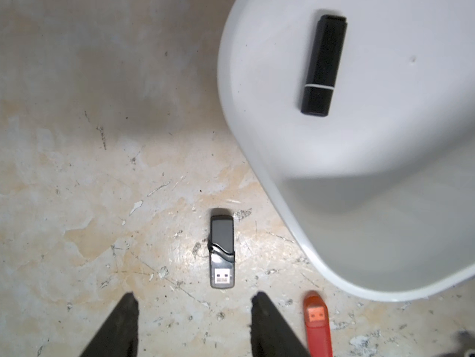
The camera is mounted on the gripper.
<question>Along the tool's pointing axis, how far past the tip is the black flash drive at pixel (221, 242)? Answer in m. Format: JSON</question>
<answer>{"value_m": 0.079}</answer>
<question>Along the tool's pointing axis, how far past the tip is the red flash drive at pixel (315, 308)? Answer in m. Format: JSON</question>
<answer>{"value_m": 0.062}</answer>
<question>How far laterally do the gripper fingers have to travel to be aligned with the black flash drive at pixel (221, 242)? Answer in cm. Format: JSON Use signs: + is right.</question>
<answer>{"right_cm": 1.3}</answer>
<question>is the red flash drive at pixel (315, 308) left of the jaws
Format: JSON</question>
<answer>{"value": false}</answer>
